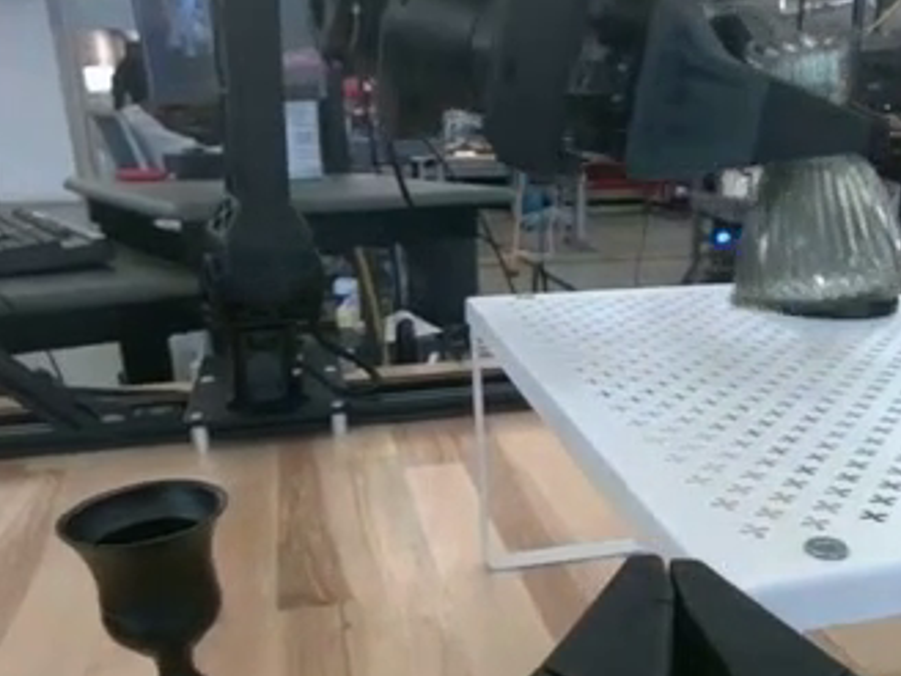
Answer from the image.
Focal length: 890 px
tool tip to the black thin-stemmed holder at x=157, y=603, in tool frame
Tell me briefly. Move the gripper 9.8 centimetres to the left, 3.9 centimetres down and 6.3 centimetres forward.
